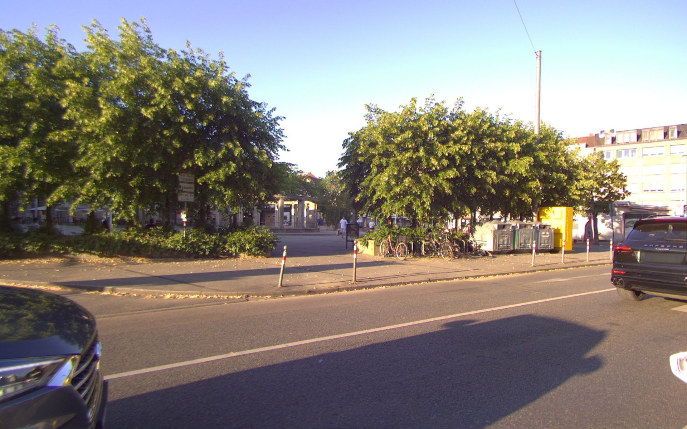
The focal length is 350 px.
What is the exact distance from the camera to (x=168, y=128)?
1188cm

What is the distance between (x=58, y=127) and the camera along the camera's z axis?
1274 cm

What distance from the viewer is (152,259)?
1199 cm

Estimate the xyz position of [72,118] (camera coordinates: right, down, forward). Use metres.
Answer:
(-9.07, -3.14, 11.68)

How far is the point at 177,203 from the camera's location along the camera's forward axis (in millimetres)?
13461

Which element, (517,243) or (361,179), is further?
(517,243)

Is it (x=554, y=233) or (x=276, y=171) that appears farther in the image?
(x=554, y=233)

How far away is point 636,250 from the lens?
6.01 meters

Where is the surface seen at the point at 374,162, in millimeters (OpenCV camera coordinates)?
(1318, -2395, 16192)

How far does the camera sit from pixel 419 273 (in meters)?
10.3

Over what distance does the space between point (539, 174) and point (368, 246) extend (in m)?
10.0

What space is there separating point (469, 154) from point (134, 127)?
14.3 m

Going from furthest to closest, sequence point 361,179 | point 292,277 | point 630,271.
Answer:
1. point 361,179
2. point 292,277
3. point 630,271

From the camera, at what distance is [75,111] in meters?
11.3

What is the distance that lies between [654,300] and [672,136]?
77969 mm

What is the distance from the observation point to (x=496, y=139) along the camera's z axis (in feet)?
58.2

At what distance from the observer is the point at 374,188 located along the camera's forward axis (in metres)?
16.5

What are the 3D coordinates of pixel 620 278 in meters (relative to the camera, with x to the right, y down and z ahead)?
(5.07, 1.10, 6.51)

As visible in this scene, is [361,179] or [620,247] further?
[361,179]

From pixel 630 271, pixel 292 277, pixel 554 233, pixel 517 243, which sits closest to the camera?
pixel 630 271

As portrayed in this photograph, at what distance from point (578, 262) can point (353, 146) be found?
34.7ft

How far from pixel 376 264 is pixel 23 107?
40.8 ft

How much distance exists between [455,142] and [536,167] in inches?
236
